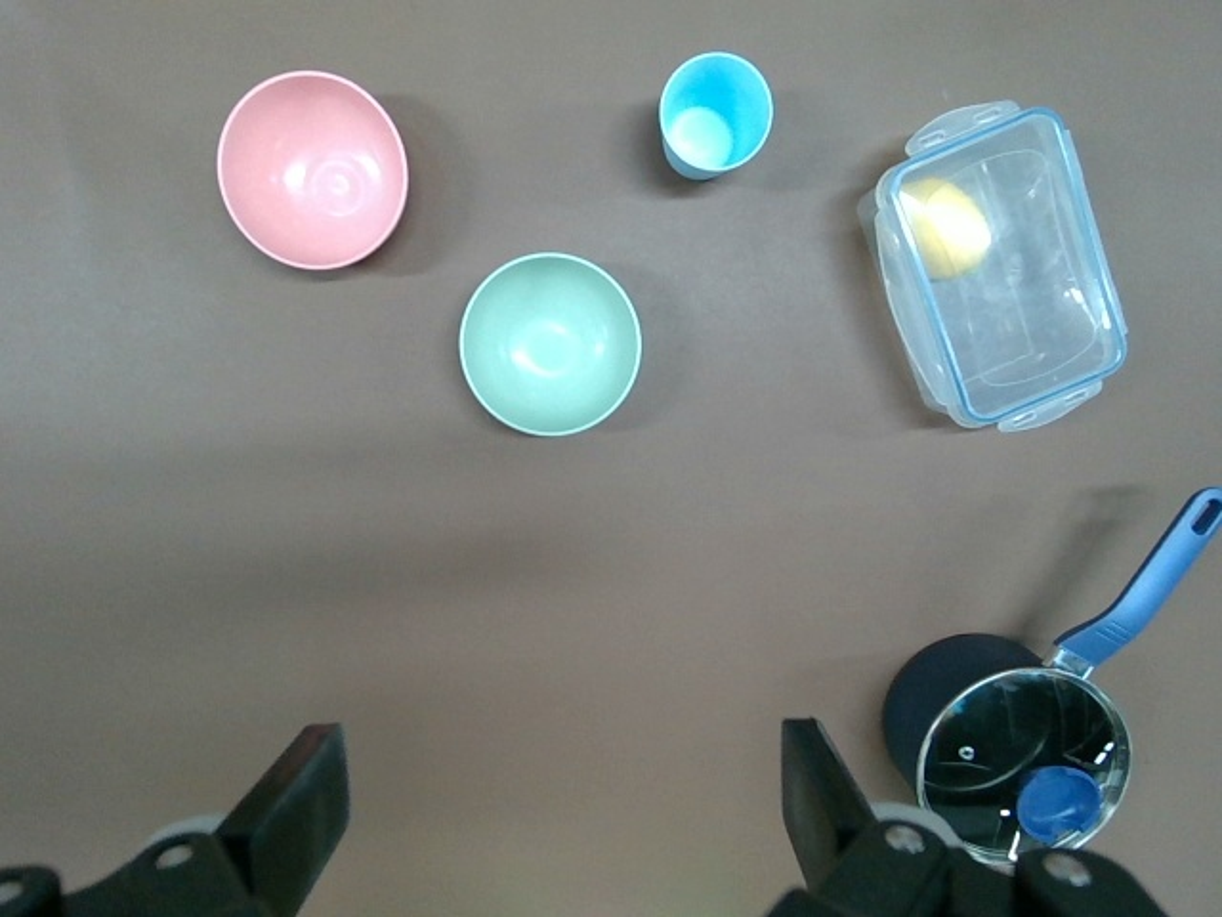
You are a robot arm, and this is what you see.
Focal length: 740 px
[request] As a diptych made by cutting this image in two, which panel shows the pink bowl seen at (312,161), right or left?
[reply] left
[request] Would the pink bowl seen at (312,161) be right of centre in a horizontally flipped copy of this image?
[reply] yes
